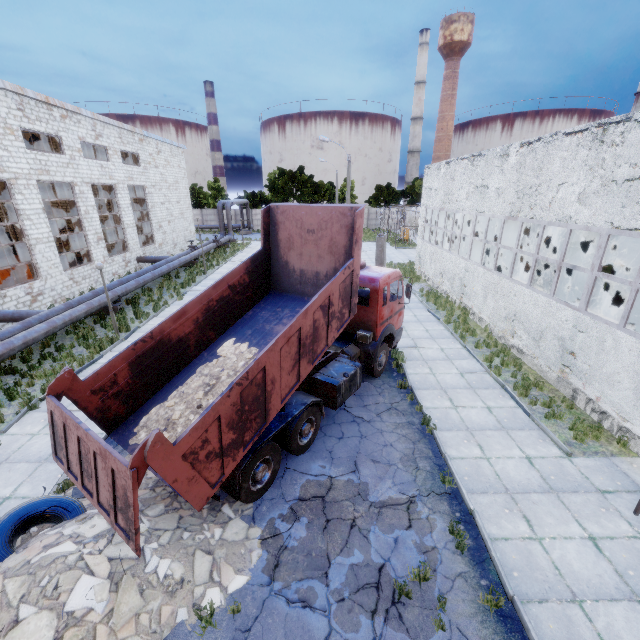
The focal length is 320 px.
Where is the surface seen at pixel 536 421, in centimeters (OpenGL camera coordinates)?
(613, -287, -906)

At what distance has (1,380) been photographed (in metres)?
11.3

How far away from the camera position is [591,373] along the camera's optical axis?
9359 mm

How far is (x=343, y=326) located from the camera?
8.01 m

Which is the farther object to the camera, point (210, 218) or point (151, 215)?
point (210, 218)

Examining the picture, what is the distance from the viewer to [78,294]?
20594 millimetres

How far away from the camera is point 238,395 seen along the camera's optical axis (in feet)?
17.7

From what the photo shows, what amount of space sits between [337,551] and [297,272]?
6624 mm

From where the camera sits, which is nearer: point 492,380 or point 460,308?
point 492,380

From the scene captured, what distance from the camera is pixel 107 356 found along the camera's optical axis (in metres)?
13.1

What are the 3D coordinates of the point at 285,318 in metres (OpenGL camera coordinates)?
(-0.94, 0.04, -8.73)

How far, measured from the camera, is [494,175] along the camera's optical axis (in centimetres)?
1441

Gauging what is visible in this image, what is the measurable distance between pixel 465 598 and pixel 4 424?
12.3 meters

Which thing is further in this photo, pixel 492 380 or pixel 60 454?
pixel 492 380

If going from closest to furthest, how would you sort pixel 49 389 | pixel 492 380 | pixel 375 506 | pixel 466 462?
pixel 49 389 → pixel 375 506 → pixel 466 462 → pixel 492 380

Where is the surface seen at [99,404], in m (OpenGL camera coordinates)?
(-4.47, -1.71, -6.48)

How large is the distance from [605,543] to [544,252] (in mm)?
19116

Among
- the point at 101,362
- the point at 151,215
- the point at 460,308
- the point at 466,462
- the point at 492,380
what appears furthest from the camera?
the point at 151,215

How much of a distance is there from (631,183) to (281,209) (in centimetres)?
903

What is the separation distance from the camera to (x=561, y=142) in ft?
34.2

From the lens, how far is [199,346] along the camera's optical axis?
820 cm

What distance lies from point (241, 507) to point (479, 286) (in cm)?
1435

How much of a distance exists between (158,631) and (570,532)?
740cm
